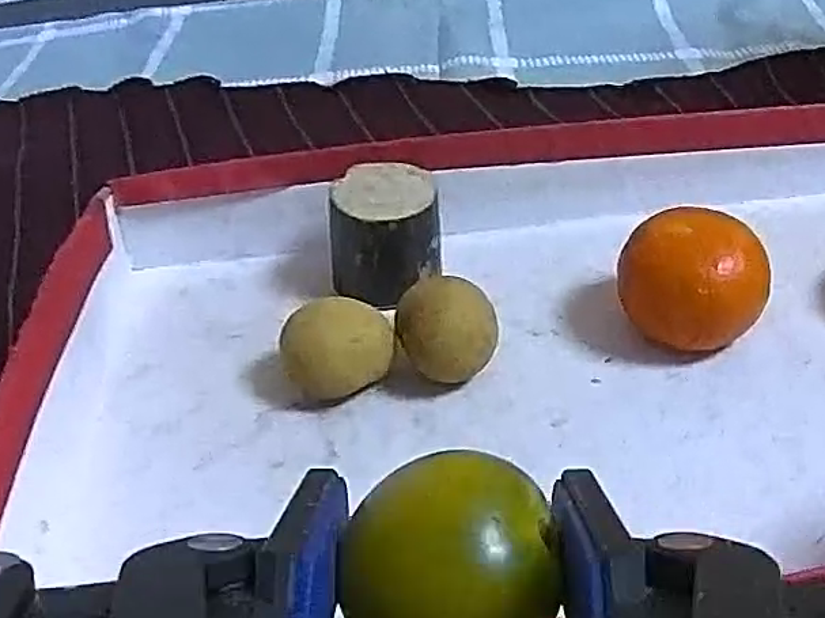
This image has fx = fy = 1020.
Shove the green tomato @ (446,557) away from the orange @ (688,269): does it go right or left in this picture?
left
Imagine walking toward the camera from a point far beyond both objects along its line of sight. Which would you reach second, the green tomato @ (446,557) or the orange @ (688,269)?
the green tomato
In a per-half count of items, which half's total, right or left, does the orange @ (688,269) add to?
right
